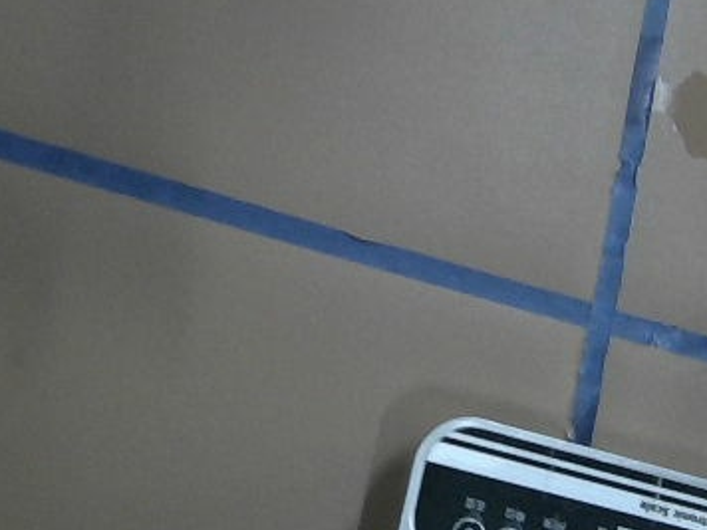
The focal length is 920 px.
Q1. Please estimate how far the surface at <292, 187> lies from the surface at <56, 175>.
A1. 0.081 meters

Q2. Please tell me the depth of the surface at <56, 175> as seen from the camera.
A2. 0.318 meters

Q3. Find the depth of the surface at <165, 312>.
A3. 0.318 meters

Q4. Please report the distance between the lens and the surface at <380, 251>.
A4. 0.336 meters

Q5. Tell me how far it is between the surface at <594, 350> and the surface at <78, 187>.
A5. 0.196 meters

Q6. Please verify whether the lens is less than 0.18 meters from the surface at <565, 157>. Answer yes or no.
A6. No

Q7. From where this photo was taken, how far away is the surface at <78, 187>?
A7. 0.319 meters

